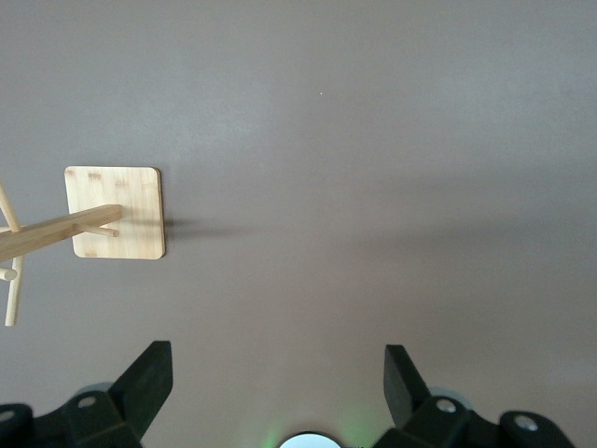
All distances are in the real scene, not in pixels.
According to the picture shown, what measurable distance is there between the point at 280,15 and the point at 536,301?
649 millimetres

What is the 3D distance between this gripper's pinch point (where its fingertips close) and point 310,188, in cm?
46.3

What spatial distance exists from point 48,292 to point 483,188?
2.616ft

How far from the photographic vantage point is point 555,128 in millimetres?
576

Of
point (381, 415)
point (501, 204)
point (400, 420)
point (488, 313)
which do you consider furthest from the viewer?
point (381, 415)

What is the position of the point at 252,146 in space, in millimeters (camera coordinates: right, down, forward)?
(-81, -135, 595)

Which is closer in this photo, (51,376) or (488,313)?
(488,313)

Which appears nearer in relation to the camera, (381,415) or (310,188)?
(310,188)

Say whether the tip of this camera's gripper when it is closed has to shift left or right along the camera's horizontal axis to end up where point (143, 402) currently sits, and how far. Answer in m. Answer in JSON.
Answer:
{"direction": "left", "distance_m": 0.045}

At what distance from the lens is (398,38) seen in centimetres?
55.4

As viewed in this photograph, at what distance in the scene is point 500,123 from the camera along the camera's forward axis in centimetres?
57.7

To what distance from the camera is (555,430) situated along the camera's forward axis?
0.098 m

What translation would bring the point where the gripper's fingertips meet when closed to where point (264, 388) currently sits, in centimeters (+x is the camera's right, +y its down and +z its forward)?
(-6.1, 24.7, 52.9)

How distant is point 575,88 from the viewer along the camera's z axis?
1.843ft

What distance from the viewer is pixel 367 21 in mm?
549

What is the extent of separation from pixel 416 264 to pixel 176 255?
42.2cm

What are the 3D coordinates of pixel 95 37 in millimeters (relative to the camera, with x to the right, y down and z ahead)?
(-325, -300, 565)

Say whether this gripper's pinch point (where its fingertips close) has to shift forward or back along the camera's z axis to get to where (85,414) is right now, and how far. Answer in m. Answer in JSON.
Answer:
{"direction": "back", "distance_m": 0.060}

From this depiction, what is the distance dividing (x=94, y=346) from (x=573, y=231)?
2.918 feet

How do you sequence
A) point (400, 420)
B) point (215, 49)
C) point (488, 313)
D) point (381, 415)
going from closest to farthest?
point (400, 420)
point (215, 49)
point (488, 313)
point (381, 415)

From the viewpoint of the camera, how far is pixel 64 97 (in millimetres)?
586

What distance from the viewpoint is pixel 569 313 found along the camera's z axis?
64.3 cm

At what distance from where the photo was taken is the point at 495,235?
61.6 cm

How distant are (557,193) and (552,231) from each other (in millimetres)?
66

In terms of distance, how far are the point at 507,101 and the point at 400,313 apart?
39.3 cm

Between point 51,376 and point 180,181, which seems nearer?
point 180,181

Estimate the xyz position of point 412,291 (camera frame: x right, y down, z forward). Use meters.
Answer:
(0.198, 0.113, 0.642)
